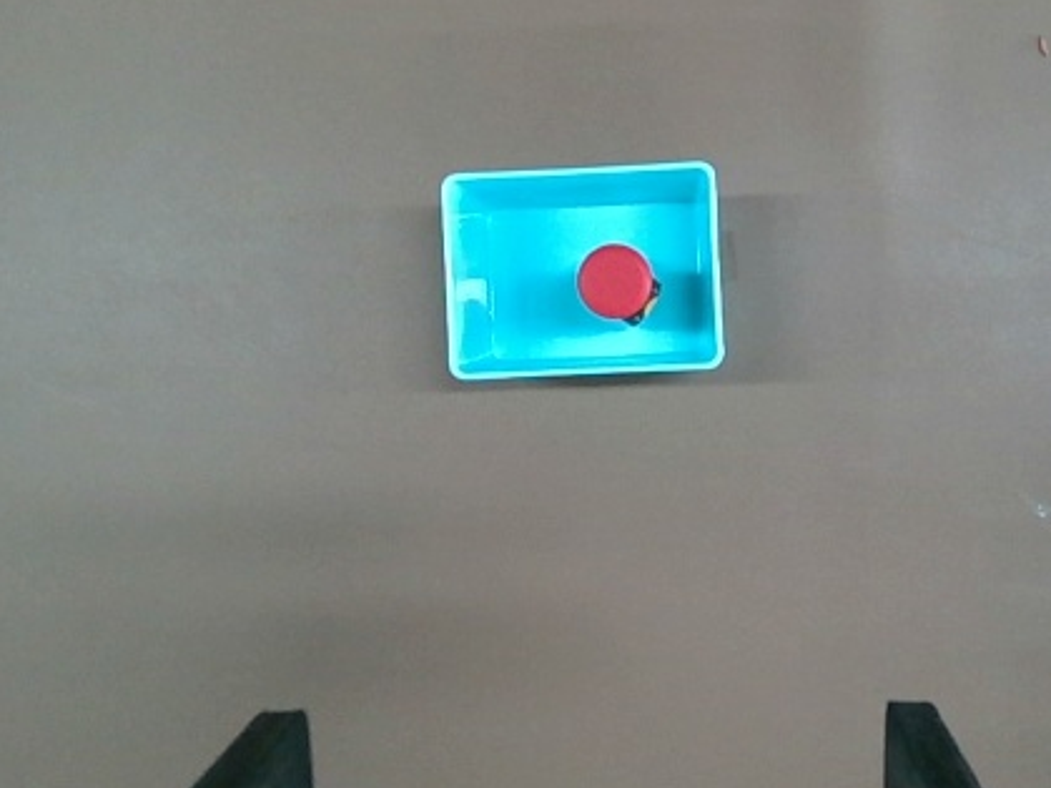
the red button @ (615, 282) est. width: 4.0 cm
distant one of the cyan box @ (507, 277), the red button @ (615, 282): The cyan box
